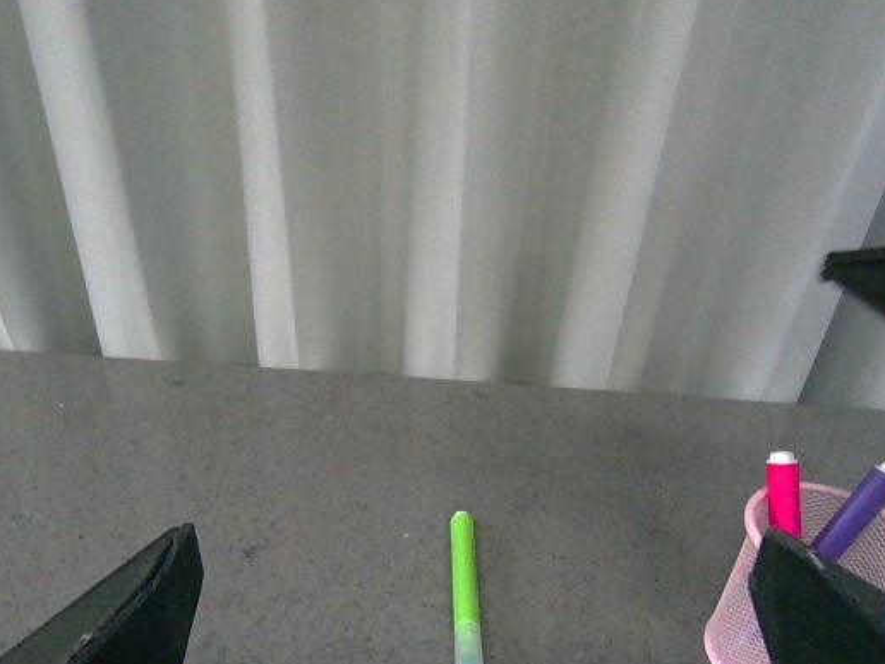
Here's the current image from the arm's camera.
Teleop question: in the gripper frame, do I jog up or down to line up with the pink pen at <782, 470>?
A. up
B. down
B.

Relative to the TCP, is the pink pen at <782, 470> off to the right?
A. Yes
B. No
A.

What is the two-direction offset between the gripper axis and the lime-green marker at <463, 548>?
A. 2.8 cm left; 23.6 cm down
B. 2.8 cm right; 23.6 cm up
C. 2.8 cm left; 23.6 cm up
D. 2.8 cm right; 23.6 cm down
D.

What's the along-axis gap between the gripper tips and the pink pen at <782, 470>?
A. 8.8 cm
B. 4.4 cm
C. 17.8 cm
C.

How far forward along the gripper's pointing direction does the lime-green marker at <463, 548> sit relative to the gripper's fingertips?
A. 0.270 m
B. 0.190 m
A.

